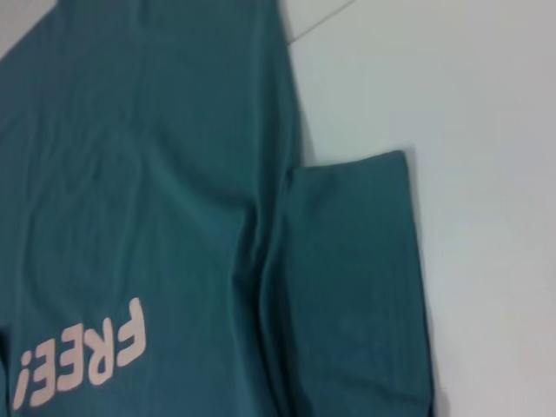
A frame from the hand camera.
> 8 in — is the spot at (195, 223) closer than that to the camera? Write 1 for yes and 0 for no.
0
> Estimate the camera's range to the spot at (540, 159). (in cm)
26.9 cm
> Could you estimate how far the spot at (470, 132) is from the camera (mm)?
296 mm
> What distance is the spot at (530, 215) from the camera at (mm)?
263 mm
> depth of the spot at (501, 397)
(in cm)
24.6 cm
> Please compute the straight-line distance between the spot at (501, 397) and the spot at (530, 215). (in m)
0.088 m
